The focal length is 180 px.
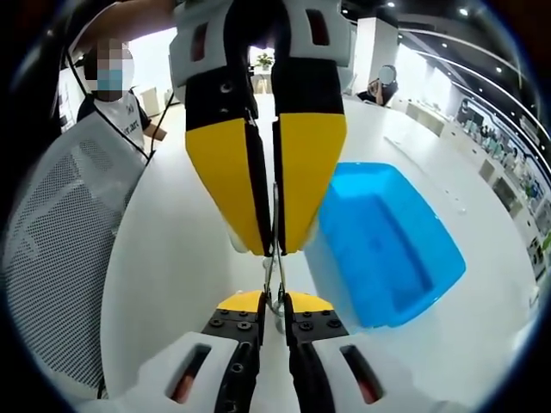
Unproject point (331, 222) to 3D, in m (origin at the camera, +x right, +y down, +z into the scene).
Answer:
(0.052, 0.012, 0.171)

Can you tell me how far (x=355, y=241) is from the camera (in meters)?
0.132

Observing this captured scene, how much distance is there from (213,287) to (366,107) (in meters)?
0.881

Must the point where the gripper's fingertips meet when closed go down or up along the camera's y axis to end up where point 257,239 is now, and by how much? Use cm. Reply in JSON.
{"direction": "up", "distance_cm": 5.2}

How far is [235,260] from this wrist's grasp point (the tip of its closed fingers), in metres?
0.060

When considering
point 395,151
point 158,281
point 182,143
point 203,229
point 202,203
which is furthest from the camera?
point 395,151

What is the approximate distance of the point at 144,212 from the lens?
19.6 centimetres

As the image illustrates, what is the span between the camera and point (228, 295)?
13.9 centimetres

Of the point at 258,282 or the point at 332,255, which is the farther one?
the point at 332,255

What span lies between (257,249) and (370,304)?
105 mm

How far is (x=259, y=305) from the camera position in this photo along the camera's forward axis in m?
0.086

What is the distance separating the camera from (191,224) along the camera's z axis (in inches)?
7.41

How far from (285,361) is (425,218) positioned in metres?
0.199

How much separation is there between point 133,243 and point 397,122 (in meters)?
0.892

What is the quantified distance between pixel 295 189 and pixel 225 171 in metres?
0.023

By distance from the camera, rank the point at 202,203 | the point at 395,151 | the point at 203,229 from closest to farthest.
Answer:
the point at 203,229 < the point at 202,203 < the point at 395,151

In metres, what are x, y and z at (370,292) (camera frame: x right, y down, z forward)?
(0.068, 0.060, 0.111)

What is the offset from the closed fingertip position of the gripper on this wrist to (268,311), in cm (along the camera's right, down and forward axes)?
(-1.1, 2.1, 0.7)

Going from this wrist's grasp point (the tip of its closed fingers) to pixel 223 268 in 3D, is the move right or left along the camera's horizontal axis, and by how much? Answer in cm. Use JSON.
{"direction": "left", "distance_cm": 5.4}

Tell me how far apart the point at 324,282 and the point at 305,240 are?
0.109m

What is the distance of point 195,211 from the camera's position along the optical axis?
0.664 feet

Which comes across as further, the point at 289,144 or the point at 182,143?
the point at 182,143

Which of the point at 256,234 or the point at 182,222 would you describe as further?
the point at 182,222

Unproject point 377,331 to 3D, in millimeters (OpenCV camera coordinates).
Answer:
(88, 107, 116)

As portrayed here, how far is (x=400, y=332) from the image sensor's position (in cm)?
11.1

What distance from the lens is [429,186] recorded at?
0.272 meters

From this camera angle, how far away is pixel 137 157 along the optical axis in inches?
9.92
